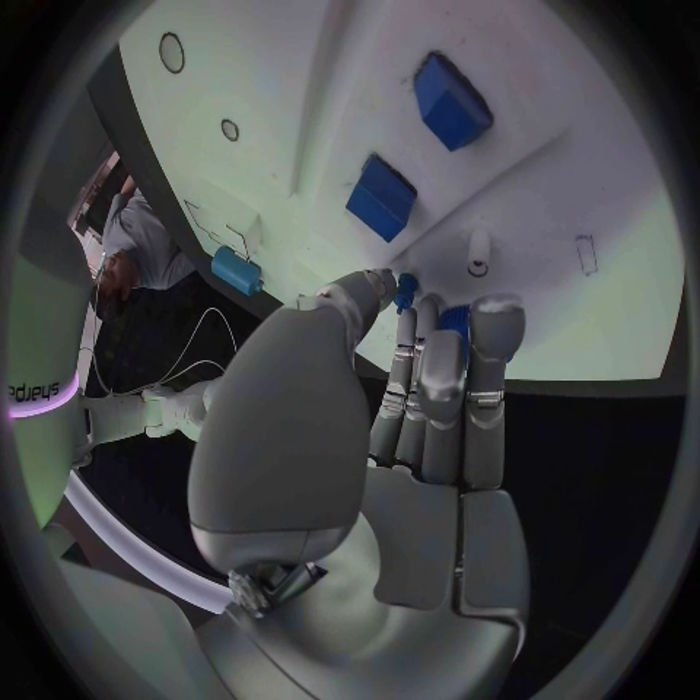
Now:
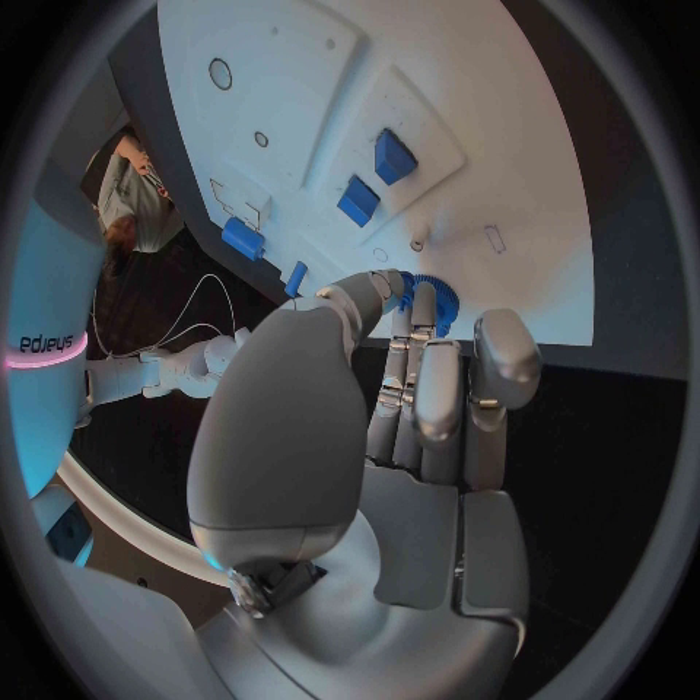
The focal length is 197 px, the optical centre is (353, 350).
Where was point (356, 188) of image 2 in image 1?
[377, 176]
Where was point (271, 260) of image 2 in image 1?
[272, 292]
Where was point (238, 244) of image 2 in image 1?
[229, 277]
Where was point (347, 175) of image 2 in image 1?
[360, 158]
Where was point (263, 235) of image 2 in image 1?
[258, 264]
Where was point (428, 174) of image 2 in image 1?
[507, 144]
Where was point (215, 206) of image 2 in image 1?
[200, 233]
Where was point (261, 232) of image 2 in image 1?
[255, 261]
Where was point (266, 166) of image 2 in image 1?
[243, 171]
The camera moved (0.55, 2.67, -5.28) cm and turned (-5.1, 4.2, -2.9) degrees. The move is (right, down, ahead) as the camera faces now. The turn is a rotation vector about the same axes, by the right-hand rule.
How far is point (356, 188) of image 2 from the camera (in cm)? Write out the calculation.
Match in image 1: (377, 176)
Lens distortion: too large to triangulate
Depth ≈ 10.7 cm
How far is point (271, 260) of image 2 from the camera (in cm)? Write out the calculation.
Match in image 1: (272, 292)
Lens distortion: too large to triangulate
Depth ≈ 31.2 cm
